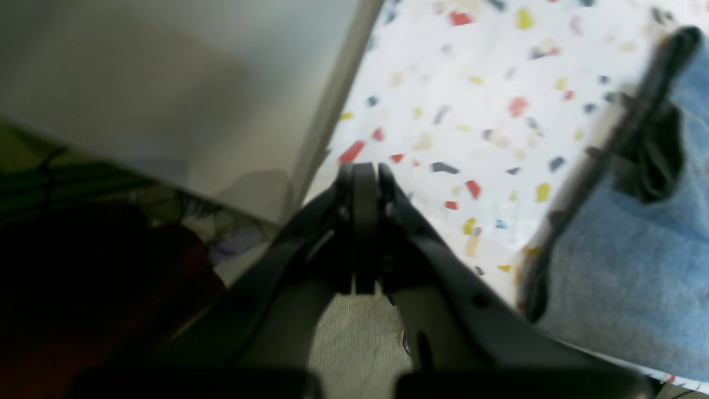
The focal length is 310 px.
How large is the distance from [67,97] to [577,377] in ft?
0.905

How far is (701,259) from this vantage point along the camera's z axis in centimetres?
21.1

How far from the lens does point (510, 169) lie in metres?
0.204

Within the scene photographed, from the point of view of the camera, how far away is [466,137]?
7.86 inches

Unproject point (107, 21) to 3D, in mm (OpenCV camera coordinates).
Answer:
(-150, -109, 187)

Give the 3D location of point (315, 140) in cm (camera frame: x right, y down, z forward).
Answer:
(-2.5, -3.9, 20.1)

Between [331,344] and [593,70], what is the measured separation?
1.126 meters

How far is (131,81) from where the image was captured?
19.4 cm

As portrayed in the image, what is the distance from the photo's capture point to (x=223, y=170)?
20.5 cm

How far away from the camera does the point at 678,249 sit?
0.208 metres

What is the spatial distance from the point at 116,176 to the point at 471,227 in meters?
0.670

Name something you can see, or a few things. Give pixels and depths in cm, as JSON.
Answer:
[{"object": "table", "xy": [492, 108], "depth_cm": 19.6}, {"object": "t-shirt", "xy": [631, 267], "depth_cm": 20.9}]

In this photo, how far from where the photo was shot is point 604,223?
0.202m

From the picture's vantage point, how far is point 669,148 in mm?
183

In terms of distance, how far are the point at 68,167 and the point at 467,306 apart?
2.153 ft
